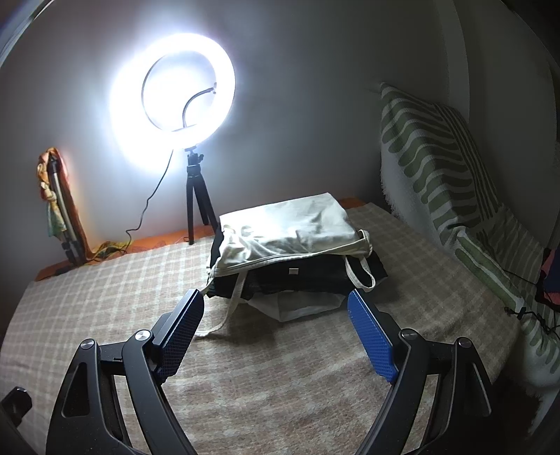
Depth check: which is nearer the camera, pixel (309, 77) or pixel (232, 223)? Pixel (232, 223).
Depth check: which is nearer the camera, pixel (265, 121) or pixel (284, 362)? Pixel (284, 362).
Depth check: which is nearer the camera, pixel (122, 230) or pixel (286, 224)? Pixel (286, 224).
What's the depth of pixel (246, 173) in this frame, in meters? About 0.547 m.
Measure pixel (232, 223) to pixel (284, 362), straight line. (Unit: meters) About 0.227 m.
